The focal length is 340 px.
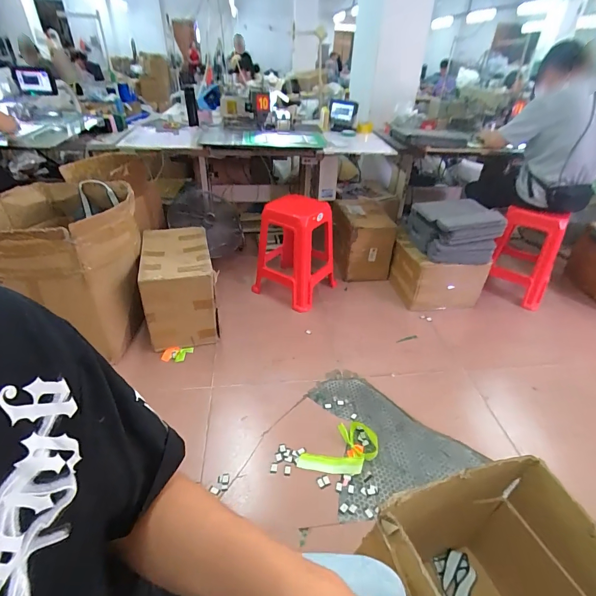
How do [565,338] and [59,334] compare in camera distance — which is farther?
[565,338]

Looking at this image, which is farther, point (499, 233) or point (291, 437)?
point (499, 233)

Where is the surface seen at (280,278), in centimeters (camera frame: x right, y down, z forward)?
(-9.9, -11.1, 193.6)

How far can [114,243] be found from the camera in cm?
136.7

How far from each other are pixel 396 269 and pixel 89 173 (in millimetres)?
1736

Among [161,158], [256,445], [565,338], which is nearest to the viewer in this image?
[256,445]

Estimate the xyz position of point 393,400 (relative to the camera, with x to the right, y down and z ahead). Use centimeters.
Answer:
(40.5, 43.3, 145.3)

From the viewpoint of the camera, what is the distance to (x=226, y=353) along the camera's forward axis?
1.633 meters

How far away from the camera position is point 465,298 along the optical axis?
193.7 cm

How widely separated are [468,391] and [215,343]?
1.183m

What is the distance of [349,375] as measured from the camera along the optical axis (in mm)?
1557

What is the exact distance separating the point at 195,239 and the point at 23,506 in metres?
1.604

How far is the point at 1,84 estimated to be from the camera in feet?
5.756

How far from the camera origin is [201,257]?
1.559 metres

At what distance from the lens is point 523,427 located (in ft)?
4.472

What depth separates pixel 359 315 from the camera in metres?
1.858

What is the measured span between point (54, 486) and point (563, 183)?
92.80 inches

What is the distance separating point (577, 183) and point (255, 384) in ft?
6.415

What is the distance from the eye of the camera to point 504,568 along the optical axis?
952 mm

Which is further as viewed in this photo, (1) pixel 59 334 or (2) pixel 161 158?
(2) pixel 161 158

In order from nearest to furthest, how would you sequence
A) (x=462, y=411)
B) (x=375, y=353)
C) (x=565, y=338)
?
(x=462, y=411) → (x=375, y=353) → (x=565, y=338)

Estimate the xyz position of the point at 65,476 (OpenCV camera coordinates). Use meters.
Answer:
(-0.154, 0.118, 0.228)

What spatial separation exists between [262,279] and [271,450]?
40.21 inches
